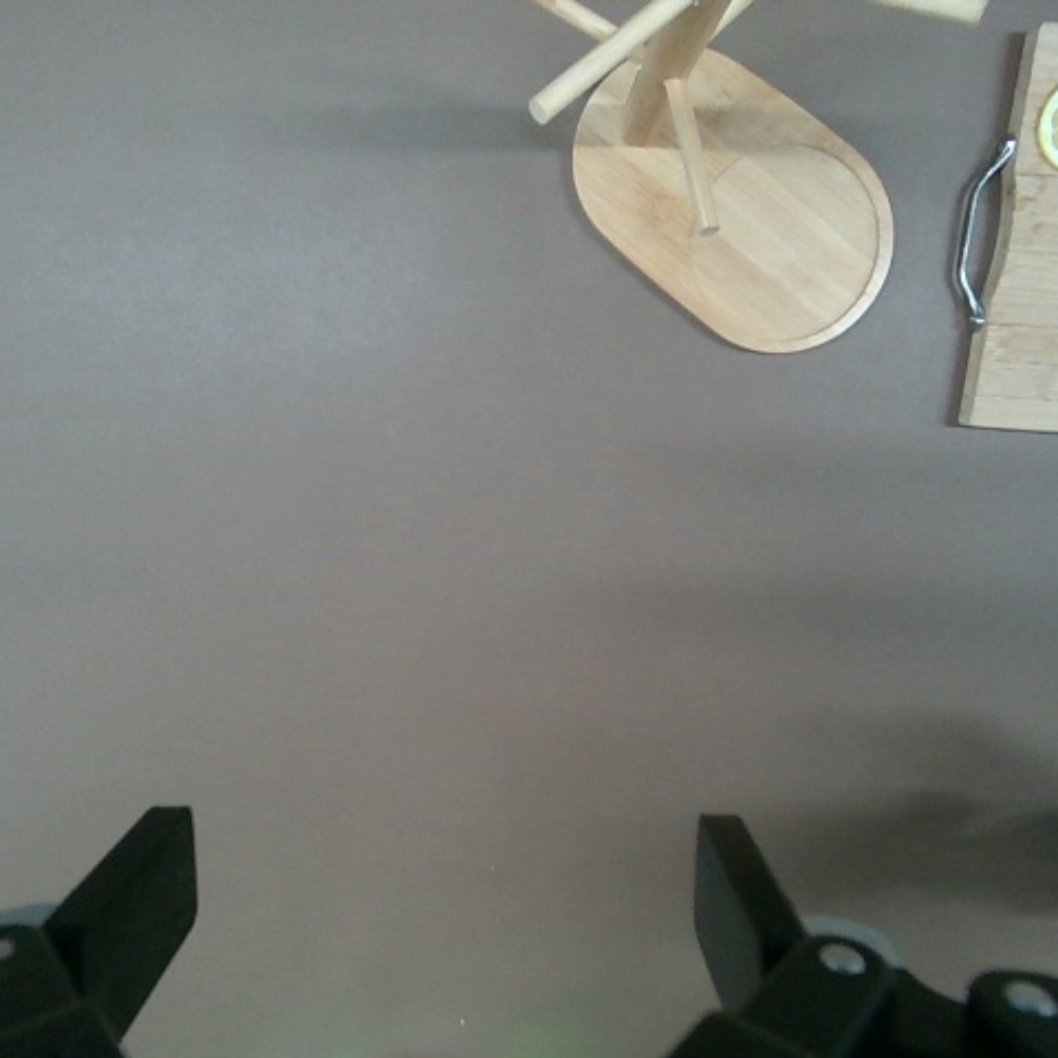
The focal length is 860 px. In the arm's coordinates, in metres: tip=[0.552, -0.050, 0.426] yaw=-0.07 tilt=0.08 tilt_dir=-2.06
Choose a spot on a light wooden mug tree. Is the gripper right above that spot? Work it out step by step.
Light wooden mug tree: pixel (682, 120)
Spot straight below the gripper: (507, 525)
Offset right in the picture ≈ 0.091 m
Offset up in the picture ≈ 0.215 m
Picture right, in the arm's axes = (cos(yaw), sin(yaw)) = (cos(-0.07), sin(-0.07)) = (0.998, -0.070)
Picture up, in the arm's axes = (-sin(yaw), cos(yaw)) = (0.070, 0.998)
Move = offset right × picture right + offset up × picture up = 0.091 × (0.998, -0.070) + 0.215 × (0.070, 0.998) = (0.106, 0.208) m
Target = tip + move = (0.552, -0.050) + (0.106, 0.208) = (0.658, 0.158) m
Distance to move = √(0.106² + 0.208²) = 0.233 m
Lined up (within 0.02 m)? 0.233 ≥ 0.02, so no
